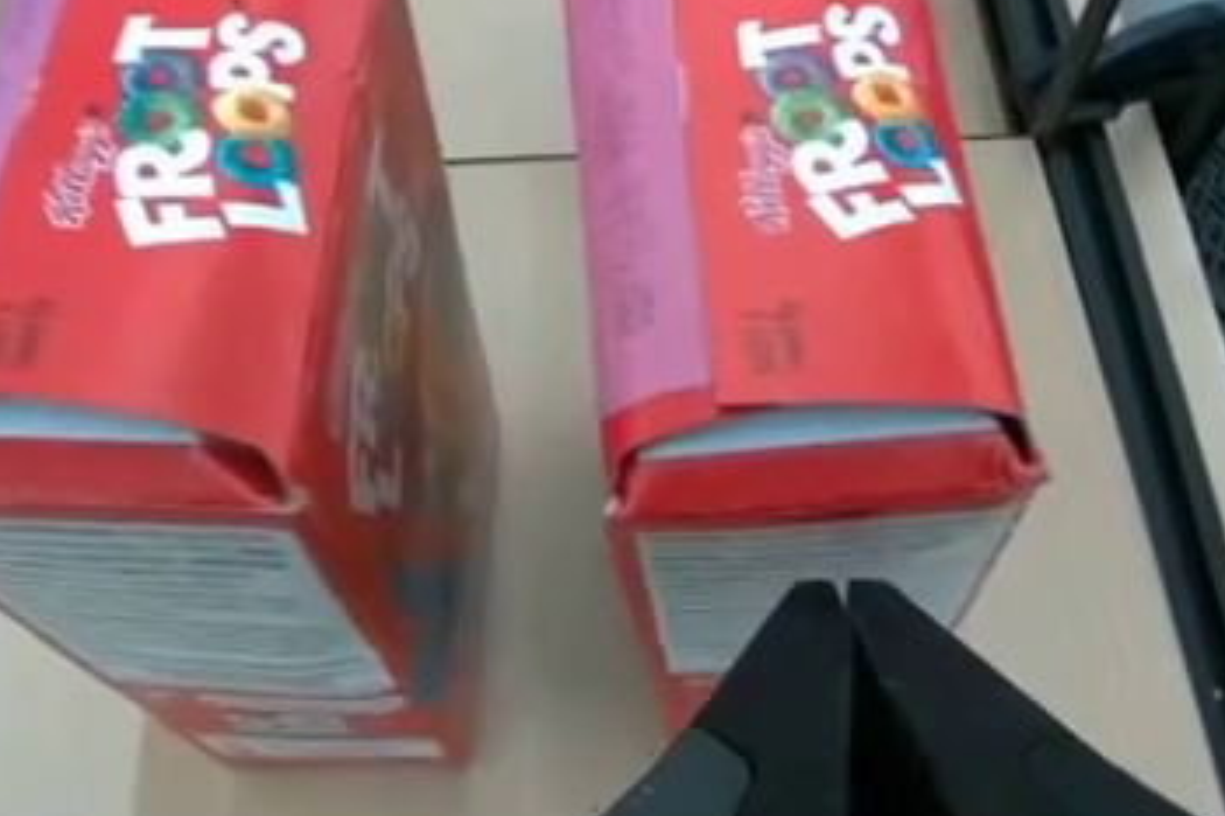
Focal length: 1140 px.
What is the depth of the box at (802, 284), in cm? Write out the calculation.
Actual span ≈ 3.9 cm
Opposite edges: (595, 336), (982, 240)
Span in the image = √((982 − 595)² + (336 − 240)²) = 399 px
Depth = focal length × actual span / span in the image = 1140 × 3.9 / 399 = 11.1 cm
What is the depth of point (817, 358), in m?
0.10
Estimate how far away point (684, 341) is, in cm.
10.3
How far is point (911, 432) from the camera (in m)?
0.10
